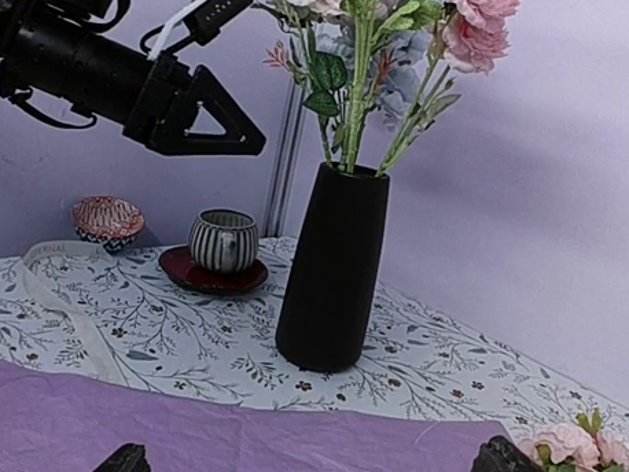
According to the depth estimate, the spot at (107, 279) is 58.6 centimetres from the camera.
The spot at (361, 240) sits 45.1 centimetres from the camera.
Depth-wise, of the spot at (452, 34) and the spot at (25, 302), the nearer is the spot at (452, 34).
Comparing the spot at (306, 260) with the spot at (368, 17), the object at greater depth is the spot at (306, 260).
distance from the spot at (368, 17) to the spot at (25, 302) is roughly 47.9 centimetres
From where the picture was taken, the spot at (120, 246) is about 65.8 centimetres away.
